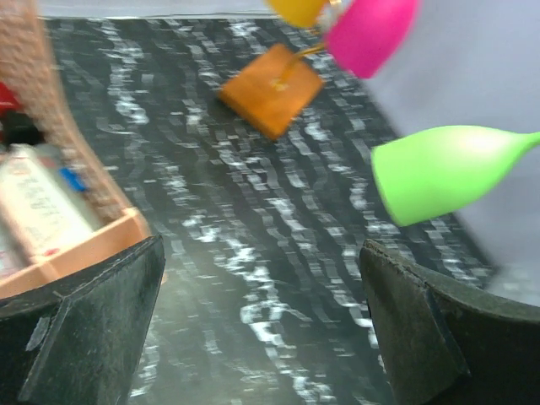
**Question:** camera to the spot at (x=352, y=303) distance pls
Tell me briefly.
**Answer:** About 18.8in from the camera.

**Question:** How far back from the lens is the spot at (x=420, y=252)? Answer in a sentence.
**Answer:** I'd estimate 23.4in.

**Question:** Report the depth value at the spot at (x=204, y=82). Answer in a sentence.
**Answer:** I'd estimate 21.5in.

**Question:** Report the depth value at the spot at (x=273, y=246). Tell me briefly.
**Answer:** About 18.2in from the camera.

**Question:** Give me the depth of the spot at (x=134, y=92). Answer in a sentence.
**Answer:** It's roughly 18.7in from the lens.

